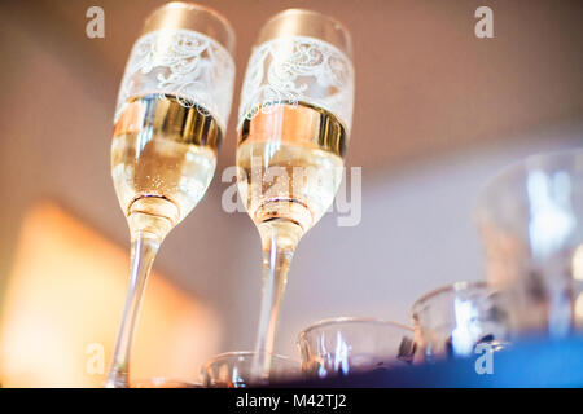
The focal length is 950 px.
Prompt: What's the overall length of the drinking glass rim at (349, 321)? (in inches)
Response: 2.5 inches.

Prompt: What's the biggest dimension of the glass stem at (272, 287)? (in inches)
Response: It comes to about 3.5 inches.

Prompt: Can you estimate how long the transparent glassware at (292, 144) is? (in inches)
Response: It's 8.5 inches long.

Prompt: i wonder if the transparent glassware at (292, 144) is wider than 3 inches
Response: No

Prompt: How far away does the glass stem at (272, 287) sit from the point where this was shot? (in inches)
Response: Depth: 20.4 inches.

